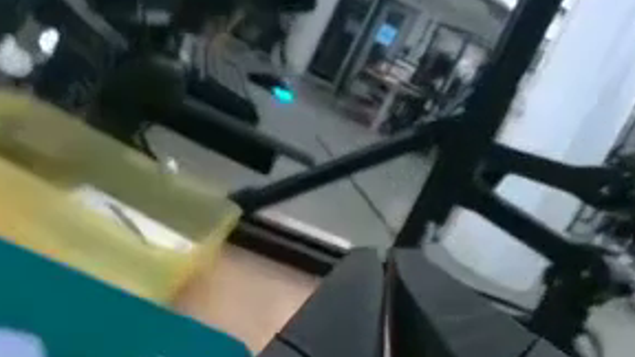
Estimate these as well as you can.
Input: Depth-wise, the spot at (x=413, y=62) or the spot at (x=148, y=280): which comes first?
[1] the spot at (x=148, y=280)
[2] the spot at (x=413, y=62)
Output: 1
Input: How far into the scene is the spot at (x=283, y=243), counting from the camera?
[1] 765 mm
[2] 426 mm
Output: 1
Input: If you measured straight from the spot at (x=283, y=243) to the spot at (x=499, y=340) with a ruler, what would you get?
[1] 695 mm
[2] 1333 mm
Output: 1
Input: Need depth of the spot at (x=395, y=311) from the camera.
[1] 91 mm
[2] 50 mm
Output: 1
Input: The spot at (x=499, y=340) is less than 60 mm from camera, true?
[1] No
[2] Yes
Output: 1
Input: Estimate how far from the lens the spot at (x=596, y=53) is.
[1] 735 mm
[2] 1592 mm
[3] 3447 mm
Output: 3
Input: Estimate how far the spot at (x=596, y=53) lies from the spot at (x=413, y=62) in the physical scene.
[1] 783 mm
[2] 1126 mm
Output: 2
